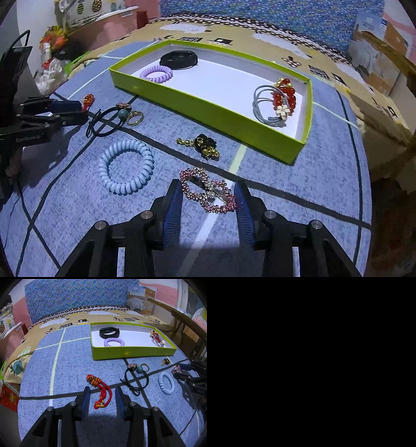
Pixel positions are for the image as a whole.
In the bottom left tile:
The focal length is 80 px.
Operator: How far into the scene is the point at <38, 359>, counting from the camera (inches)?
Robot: 6.5 inches.
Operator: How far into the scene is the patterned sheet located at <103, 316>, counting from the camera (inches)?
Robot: 24.9 inches.
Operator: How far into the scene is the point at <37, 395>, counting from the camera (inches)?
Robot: 4.1 inches.
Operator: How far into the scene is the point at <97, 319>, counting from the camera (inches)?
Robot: 22.4 inches.
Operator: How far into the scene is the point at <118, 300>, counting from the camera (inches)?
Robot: 39.5 inches.
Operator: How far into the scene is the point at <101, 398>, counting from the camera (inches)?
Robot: 4.4 inches.
